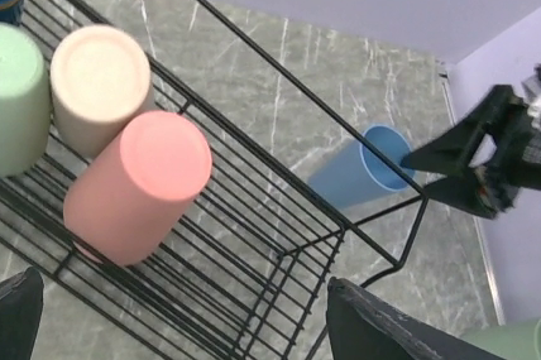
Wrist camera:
Prompt: To push the salmon-pink cup at [139, 183] aside, should the gripper travel along the right or left part of the frame?
Response: left

Prompt: Suppose the image were accidentally flipped left-to-right. On which side of centre would the beige cup at [101, 72] then be, left or right?
Response: right

Prompt: If a level laser beam moves upward across the image from its bottom, which of the salmon-pink cup at [139, 183] or the beige cup at [101, 72] does it cross first?
Response: the salmon-pink cup

